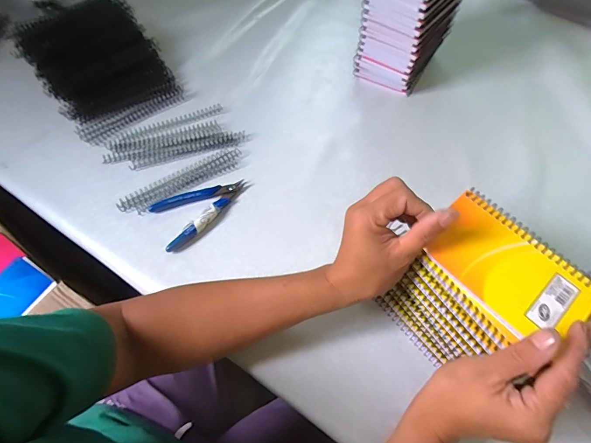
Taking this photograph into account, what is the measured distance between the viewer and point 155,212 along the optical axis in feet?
1.46

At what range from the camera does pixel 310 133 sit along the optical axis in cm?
51.1

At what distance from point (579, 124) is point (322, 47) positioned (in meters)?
0.42

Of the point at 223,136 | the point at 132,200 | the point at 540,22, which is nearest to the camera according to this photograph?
the point at 132,200

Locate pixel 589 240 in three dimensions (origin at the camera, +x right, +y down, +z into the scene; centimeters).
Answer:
(36.0, 2.3, 41.2)

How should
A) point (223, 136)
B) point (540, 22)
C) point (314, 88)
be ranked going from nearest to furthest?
point (223, 136)
point (314, 88)
point (540, 22)

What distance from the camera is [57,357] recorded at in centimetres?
24.5

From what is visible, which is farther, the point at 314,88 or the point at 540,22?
the point at 540,22

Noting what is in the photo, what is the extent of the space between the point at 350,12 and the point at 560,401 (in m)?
0.70

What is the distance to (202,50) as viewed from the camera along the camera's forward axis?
584mm

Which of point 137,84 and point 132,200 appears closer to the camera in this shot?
point 132,200

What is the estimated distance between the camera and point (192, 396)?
0.49 metres

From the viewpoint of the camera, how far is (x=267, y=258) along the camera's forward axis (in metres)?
0.41

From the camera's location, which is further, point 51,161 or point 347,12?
point 347,12

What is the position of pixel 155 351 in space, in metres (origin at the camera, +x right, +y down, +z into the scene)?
(-0.123, 0.114, 0.312)

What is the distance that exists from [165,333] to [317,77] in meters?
0.45

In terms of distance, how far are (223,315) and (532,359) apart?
0.24m

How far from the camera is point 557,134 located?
47.4 cm

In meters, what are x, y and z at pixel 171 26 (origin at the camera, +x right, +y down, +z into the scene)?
(-0.230, -0.363, 0.651)

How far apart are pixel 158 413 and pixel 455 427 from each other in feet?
1.22

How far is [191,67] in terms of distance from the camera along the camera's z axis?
572 millimetres

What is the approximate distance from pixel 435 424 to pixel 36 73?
69.8cm

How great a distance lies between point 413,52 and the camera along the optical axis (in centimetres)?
47.3
